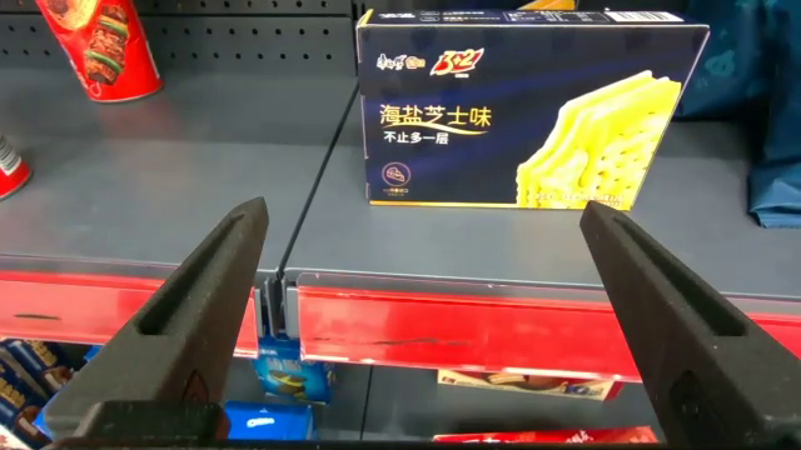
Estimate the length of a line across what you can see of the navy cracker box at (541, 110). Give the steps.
True span ~ 16.2 cm
Opposite edges: (363, 110), (672, 110)
Span in pixels = 672 - 363 = 309 px
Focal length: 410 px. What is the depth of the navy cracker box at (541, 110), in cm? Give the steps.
Distance from the camera = focal length * true span / span in pixels = 410 * 16.2 / 309 = 21.5 cm
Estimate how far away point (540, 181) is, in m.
0.244
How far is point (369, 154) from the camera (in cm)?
24.0
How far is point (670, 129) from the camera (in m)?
0.336
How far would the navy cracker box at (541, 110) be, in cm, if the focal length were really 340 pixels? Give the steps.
Distance from the camera = focal length * true span / span in pixels = 340 * 16.2 / 309 = 17.8 cm
